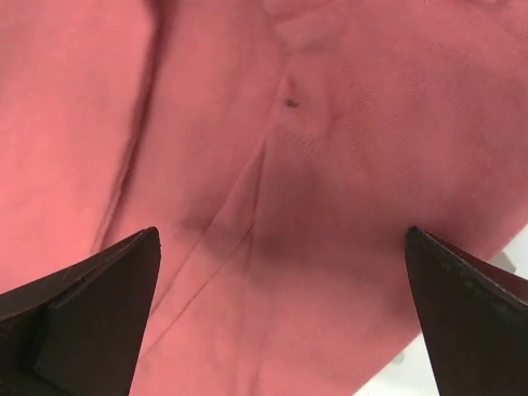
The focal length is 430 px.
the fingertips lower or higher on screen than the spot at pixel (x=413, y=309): higher
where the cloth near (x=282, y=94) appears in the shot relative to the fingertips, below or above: above
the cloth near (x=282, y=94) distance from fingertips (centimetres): 5
